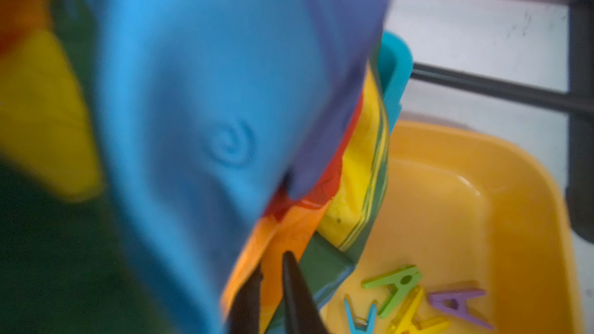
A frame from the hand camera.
Give the two-axis move, ignoring depth, that centers the gripper on the purple clothespin @ x=449, y=301. [centimetres] Just the number. Count left and up as positive.
(-16.9, -13.5)
What's the remaining forward stroke to the yellow tray @ x=473, y=219 (centimetres)? Just the number.
11.0
Quick check: fingertips to the purple clothespin @ x=449, y=301, along the approach axis, how far (centimetres)? Just the number.
6.2
Based on this wrist cam shot, is the yellow tray @ x=473, y=219 left of where the TCP is now?
No.
